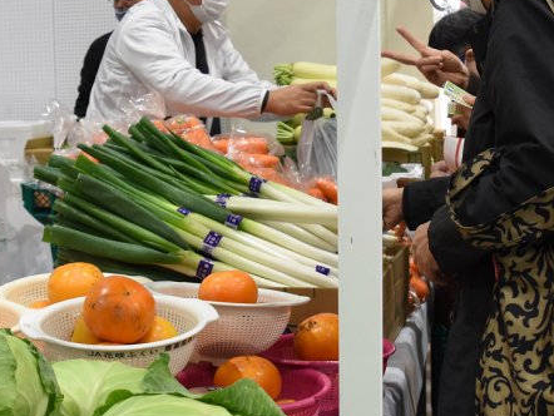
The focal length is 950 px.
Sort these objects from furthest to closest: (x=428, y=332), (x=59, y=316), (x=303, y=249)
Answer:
1. (x=428, y=332)
2. (x=303, y=249)
3. (x=59, y=316)

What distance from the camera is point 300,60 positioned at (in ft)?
19.7

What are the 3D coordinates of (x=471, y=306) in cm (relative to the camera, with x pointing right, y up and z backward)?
(39, -20, -196)

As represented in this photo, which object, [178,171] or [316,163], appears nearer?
[178,171]

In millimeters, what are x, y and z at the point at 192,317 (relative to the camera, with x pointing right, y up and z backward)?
(-151, -195, -1692)

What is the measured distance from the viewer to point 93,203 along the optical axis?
221cm

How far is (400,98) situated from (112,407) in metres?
3.59

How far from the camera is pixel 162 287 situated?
2.02 m

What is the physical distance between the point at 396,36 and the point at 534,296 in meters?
5.01

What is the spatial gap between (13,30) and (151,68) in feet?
10.1

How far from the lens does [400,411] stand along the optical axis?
6.47 feet

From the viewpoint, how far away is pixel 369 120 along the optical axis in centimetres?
108

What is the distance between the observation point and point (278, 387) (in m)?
1.69

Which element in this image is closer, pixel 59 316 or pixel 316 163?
pixel 59 316

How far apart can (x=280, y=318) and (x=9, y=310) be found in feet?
1.68

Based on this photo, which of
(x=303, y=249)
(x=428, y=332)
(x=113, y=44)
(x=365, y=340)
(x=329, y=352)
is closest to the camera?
(x=365, y=340)

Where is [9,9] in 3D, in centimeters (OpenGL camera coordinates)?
(-192, 143, -670)

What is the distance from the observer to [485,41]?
6.53ft

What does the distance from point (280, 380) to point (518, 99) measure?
0.66 meters

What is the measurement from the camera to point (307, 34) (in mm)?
5899

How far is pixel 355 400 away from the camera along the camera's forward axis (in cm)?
114

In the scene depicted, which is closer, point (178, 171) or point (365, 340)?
point (365, 340)

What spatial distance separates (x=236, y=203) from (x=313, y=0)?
3.75m
